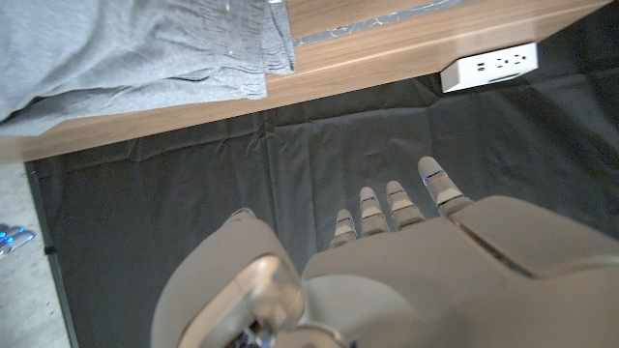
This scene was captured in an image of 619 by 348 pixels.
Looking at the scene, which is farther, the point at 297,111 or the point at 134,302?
the point at 134,302

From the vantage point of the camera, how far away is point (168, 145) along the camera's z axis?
1.923 feet

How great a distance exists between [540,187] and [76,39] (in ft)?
2.558

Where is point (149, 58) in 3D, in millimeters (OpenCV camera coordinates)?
(-138, -100, 185)

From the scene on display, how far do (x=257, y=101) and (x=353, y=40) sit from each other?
0.819 ft

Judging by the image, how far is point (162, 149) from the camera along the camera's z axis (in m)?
0.590

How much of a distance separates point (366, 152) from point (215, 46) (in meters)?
0.417

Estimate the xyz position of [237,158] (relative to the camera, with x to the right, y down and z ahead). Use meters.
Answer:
(-0.191, -0.063, 0.565)

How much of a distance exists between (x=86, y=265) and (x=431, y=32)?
102.7 cm

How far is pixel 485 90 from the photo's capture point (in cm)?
48.9

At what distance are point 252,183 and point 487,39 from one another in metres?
0.542

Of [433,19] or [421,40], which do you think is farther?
[421,40]

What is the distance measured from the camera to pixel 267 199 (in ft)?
1.849

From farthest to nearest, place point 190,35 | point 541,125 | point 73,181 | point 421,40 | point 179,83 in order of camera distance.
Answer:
1. point 73,181
2. point 541,125
3. point 421,40
4. point 179,83
5. point 190,35

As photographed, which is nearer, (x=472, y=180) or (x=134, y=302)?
(x=472, y=180)

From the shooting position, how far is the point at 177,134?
1.906ft

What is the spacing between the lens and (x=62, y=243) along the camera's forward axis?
26.24 inches

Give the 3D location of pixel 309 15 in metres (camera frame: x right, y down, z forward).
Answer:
(-0.001, -0.165, 0.229)

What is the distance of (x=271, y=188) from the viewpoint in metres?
0.560

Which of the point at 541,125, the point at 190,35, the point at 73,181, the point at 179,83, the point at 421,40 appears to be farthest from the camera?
the point at 73,181

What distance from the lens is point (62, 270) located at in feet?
2.217

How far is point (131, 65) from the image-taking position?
192 mm

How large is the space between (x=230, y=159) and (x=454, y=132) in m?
0.554
